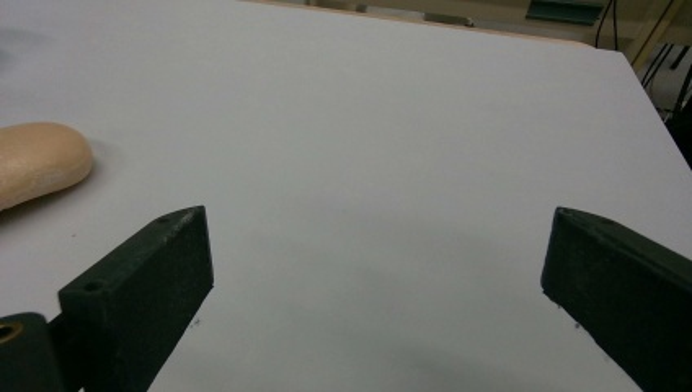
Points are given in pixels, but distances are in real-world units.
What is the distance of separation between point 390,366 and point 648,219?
0.15m

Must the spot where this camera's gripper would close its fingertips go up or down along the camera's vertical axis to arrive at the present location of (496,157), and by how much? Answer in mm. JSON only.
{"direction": "up", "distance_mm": 29}

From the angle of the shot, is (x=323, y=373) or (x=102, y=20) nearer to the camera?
(x=323, y=373)

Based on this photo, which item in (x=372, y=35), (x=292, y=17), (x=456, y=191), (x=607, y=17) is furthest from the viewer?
(x=607, y=17)

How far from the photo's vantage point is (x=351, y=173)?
197 millimetres

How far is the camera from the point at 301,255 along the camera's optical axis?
15.7cm

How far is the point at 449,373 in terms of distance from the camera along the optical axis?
0.401 feet

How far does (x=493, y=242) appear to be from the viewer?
0.16 meters

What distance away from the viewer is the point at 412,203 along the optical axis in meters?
0.18

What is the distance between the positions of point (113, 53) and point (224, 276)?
0.889 ft

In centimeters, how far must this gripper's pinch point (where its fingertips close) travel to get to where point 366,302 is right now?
4.6

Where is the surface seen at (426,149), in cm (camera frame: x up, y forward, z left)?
(2.8, 21.4, -4.9)

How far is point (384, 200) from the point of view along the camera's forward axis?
0.18m

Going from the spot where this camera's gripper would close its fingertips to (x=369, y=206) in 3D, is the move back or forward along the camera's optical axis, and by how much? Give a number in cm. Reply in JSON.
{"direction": "forward", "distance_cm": 6.7}

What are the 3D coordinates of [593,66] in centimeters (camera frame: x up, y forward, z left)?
(11.3, 30.7, -21.6)

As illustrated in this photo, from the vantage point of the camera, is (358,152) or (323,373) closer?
(323,373)

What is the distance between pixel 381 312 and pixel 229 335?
0.06 m

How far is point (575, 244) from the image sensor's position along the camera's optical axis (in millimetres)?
79

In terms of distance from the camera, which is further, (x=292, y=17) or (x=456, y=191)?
(x=292, y=17)

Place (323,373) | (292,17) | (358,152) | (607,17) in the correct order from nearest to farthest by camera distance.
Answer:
1. (323,373)
2. (358,152)
3. (292,17)
4. (607,17)

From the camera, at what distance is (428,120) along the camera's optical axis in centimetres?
23.7

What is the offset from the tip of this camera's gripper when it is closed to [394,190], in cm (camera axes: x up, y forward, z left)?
(0.9, 7.6, -1.7)

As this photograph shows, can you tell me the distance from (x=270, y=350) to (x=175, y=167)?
122 mm

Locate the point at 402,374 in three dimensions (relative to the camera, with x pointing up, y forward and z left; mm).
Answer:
(-62, 122, -20)

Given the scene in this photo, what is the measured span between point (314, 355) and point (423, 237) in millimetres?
72

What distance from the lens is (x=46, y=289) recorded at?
14.3 cm

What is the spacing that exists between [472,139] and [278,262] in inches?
5.66
